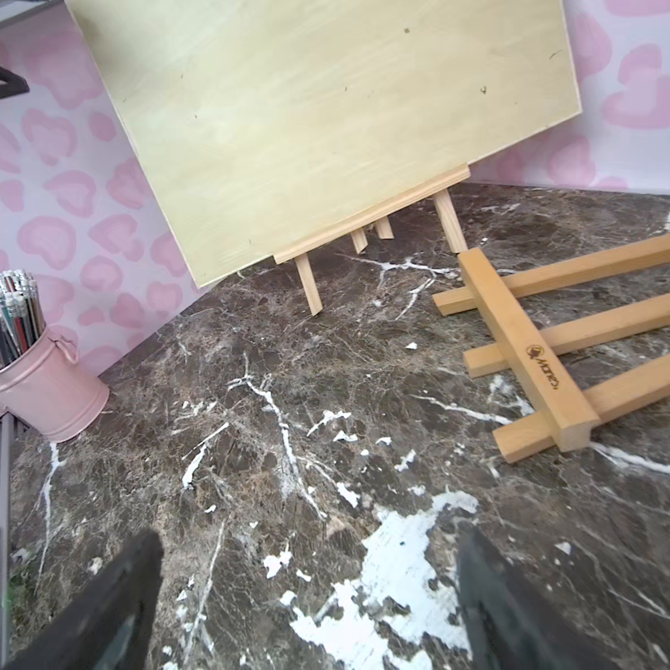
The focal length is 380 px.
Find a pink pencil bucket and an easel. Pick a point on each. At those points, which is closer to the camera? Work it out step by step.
Pink pencil bucket: at (42, 387), depth ≈ 43.3 cm
Easel: at (570, 410), depth ≈ 22.2 cm
Compare the depths: 22.2 < 43.3
Closer to the camera: easel
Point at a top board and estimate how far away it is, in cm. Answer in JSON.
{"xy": [291, 110], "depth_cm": 38.8}
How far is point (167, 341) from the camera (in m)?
0.550
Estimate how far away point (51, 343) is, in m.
0.441
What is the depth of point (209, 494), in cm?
33.4
